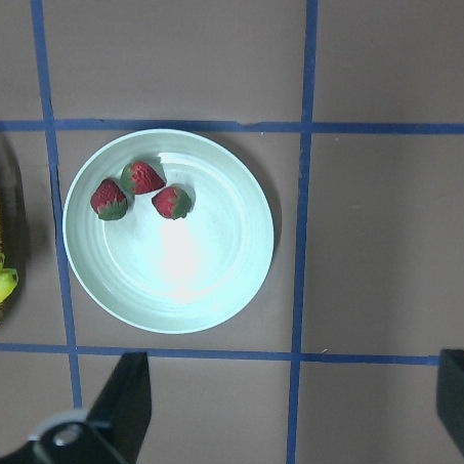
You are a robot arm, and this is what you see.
Prompt: What's the strawberry seen at (108, 200)'s width? I need it in mm.
Response: around 28 mm

Prompt: Any idea how wide the pale mint plate is? I need it in mm.
Response: around 194 mm

Prompt: Give me the depth of the strawberry seen at (108, 200). I need it in mm.
Response: around 428 mm

Prompt: what depth is the pale mint plate at
I need it in mm.
Response: around 473 mm

Prompt: Please determine how far apart the pale mint plate seen at (180, 276) and the strawberry seen at (108, 200) are. I need it in mm.
Response: around 102 mm

